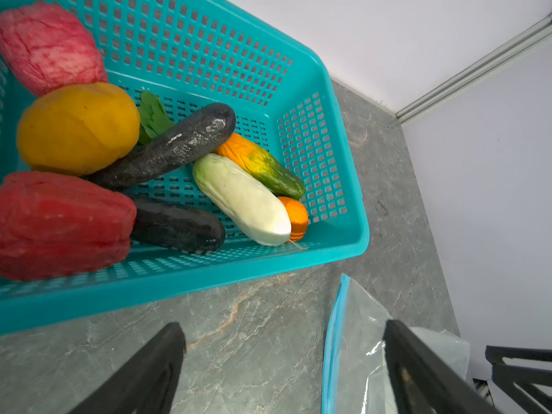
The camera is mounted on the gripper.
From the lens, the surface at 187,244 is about 21.7 centimetres away.
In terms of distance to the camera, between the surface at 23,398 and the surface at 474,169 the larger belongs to the surface at 474,169.
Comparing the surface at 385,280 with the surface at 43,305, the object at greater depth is the surface at 385,280.
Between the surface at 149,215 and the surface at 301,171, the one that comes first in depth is the surface at 149,215.
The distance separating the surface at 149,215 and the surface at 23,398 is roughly 13.9 centimetres.
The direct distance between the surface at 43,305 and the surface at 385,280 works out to 47.4 centimetres.
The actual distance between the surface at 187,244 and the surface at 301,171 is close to 18.5 centimetres.
